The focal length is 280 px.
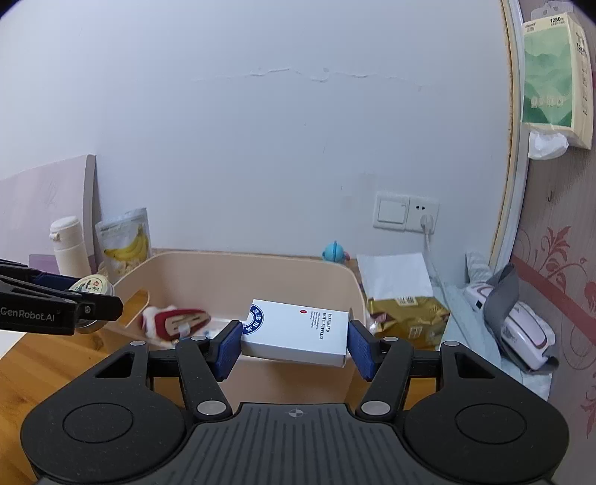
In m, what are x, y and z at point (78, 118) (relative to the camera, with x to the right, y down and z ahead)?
(-0.640, -0.424, 0.548)

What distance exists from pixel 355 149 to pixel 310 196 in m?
0.154

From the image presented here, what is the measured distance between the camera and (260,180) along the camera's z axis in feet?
2.059

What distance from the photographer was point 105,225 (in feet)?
1.464

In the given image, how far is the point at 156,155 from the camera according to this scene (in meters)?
0.604

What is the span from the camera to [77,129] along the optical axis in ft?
1.843

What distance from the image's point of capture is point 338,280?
0.372 metres

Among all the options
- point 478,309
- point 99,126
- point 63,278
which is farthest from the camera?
point 99,126

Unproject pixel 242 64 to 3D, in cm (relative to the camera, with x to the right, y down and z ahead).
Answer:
(-12.3, -45.3, 51.4)

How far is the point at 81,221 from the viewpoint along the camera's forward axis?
59.2cm

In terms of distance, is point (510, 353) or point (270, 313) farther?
point (510, 353)

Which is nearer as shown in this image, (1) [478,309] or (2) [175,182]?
(1) [478,309]

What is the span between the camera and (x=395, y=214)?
64.1cm

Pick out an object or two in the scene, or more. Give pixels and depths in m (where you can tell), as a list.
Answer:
- gold bag [406,310]: 0.364 m
- white box [296,332]: 0.128 m
- green tissue pack [551,75]

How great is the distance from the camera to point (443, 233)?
65.8cm

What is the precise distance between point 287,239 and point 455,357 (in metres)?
0.616

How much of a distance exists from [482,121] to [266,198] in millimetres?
601

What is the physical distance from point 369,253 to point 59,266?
689 millimetres
